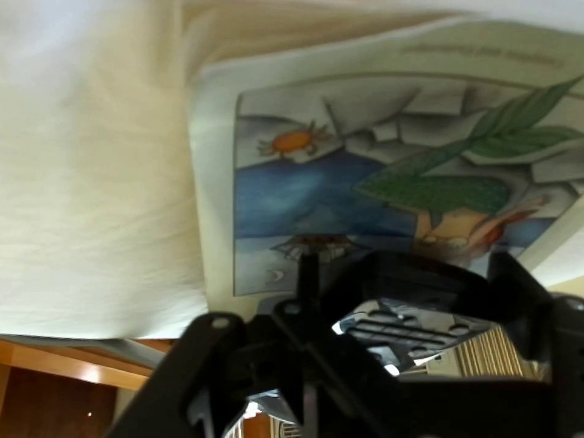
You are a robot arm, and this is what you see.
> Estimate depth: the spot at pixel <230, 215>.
5 inches.
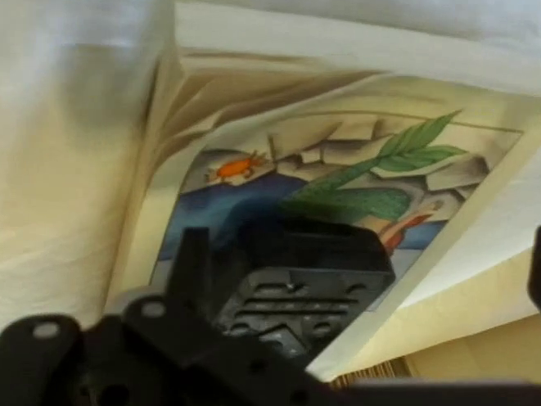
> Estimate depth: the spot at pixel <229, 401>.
3 inches.
